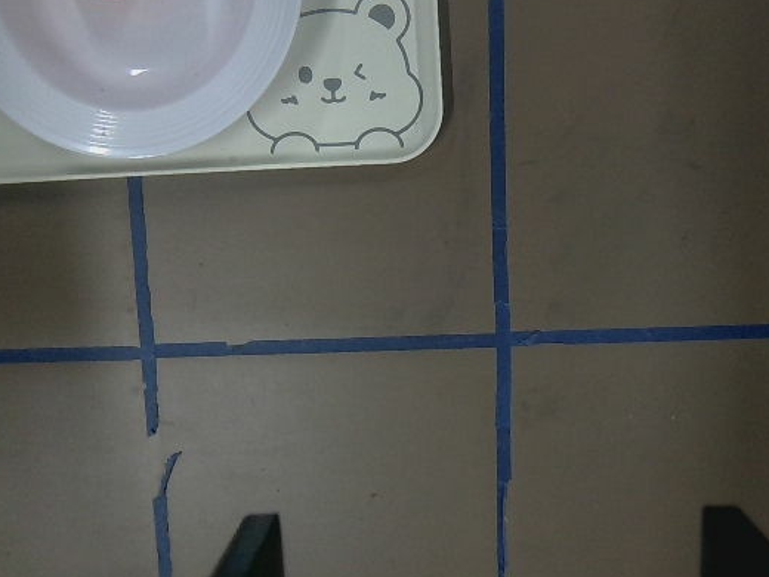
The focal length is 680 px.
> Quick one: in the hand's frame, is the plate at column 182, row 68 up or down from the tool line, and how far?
Shift 16.7 centimeters up to line up.
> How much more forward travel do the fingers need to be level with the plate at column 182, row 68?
Something like 30.3 centimeters.
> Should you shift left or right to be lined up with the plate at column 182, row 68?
Confirmed: left.
